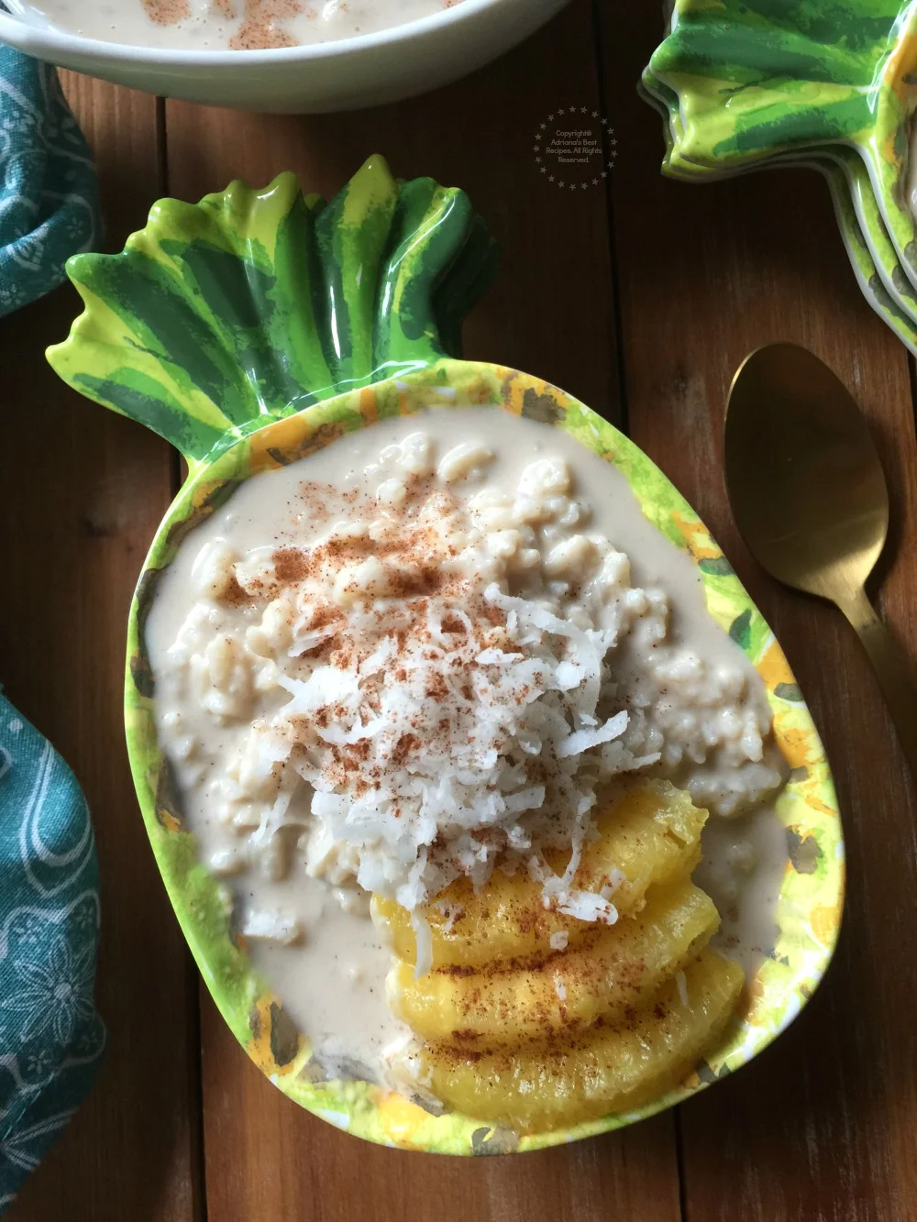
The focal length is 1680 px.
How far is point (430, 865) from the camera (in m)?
0.37
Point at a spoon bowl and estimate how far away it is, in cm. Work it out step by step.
Pixel: (803, 473)
Endpoints: (769, 346), (833, 600)
Span in pixels = √((833 − 769)² + (600 − 346)²) = 262 px
Actual span ≈ 6.5 cm
Distance from the camera = focal length × actual span ÷ span in pixels = 1680 × 6.5 ÷ 262 = 41.7 cm
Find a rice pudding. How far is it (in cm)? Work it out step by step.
Pixel: (444, 700)
Endpoints: (165, 749), (733, 646)
Span in pixels = √((733 − 165)² + (749 − 646)²) = 577 px
Actual span ≈ 13.3 cm
Distance from the camera = focal length × actual span ÷ span in pixels = 1680 × 13.3 ÷ 577 = 38.7 cm
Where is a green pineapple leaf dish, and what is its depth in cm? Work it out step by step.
Pixel: (296, 386)
Endpoints: (219, 198), (638, 1114)
Span in pixels = √((638 − 219)² + (1114 − 198)²) = 1007 px
Actual span ≈ 24.4 cm
Distance from the camera = focal length × actual span ÷ span in pixels = 1680 × 24.4 ÷ 1007 = 40.7 cm
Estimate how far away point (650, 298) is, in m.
0.44
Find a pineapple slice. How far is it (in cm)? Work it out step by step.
Pixel: (517, 898)
Endpoints: (400, 957), (706, 818)
Span in pixels = √((706 − 400)² + (957 − 818)²) = 336 px
Actual span ≈ 7.4 cm
Distance from the camera = focal length × actual span ÷ span in pixels = 1680 × 7.4 ÷ 336 = 37.0 cm
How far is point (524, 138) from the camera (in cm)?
44.2
